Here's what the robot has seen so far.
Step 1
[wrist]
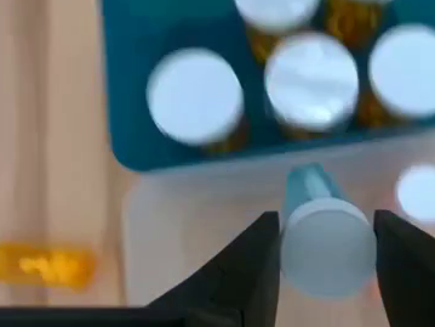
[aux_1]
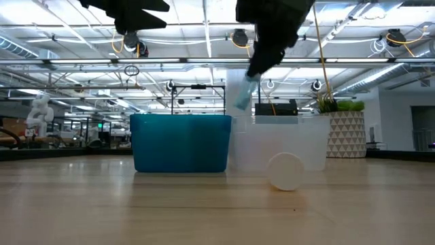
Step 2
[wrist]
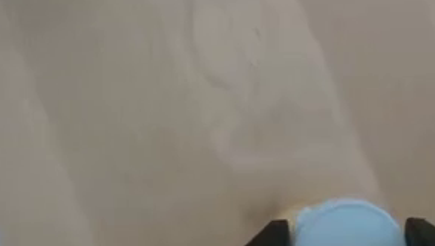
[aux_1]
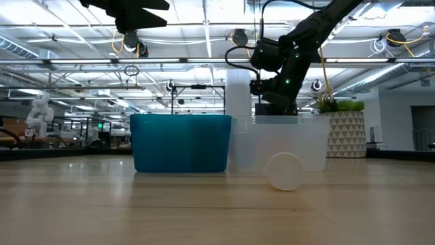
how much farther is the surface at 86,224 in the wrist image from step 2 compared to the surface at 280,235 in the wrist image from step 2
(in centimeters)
7.2 cm
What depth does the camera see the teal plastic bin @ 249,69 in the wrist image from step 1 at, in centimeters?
26.2 cm
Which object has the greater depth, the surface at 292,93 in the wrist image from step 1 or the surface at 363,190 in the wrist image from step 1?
the surface at 363,190 in the wrist image from step 1
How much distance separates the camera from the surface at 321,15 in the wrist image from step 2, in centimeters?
16.8 cm
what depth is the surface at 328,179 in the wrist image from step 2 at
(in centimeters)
16.0 cm
